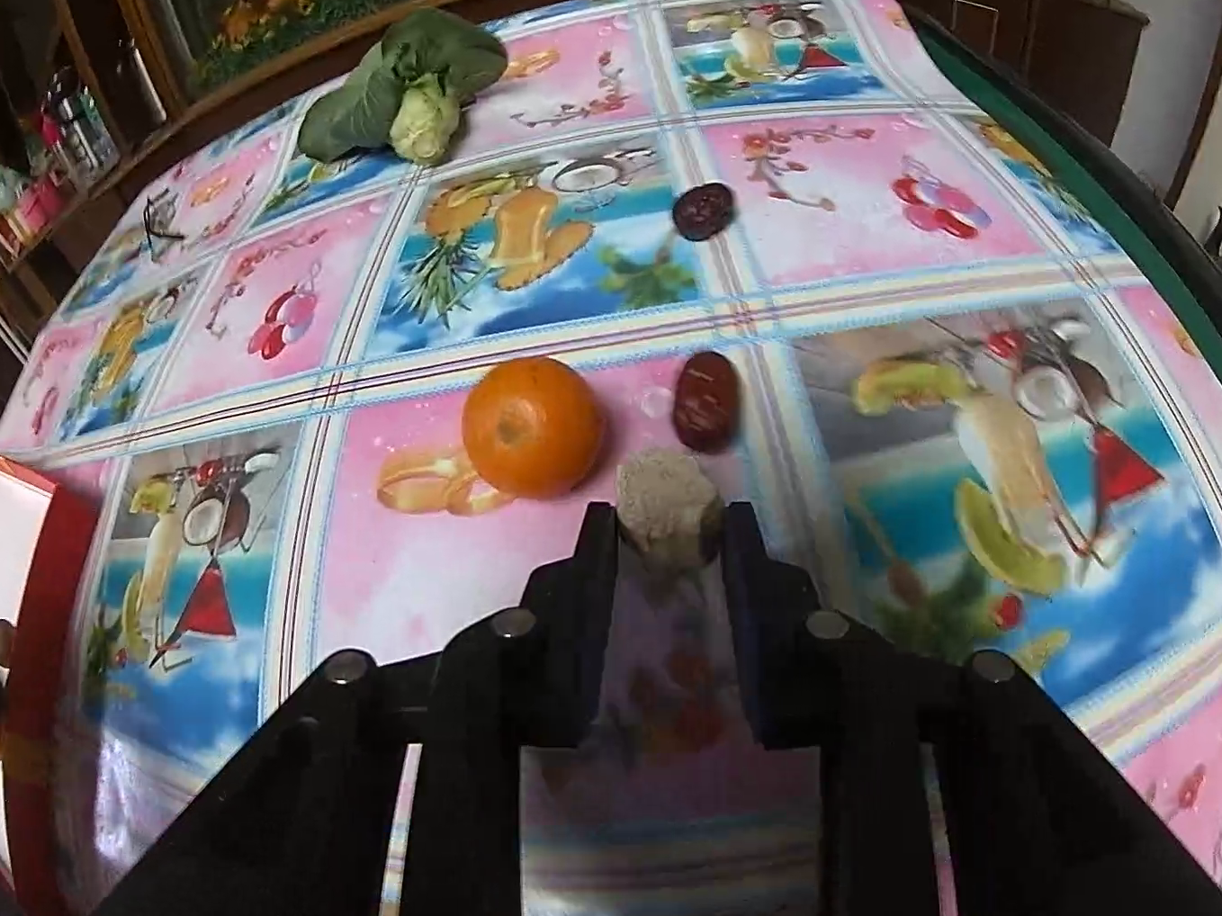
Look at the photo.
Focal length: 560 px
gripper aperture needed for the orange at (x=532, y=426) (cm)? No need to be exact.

about 3 centimeters

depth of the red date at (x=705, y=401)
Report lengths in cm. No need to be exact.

about 13 centimeters

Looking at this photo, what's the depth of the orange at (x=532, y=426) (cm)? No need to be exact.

about 12 centimeters

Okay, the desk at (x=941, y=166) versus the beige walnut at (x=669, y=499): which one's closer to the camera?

the beige walnut

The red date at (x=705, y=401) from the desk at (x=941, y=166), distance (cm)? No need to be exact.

about 17 centimeters

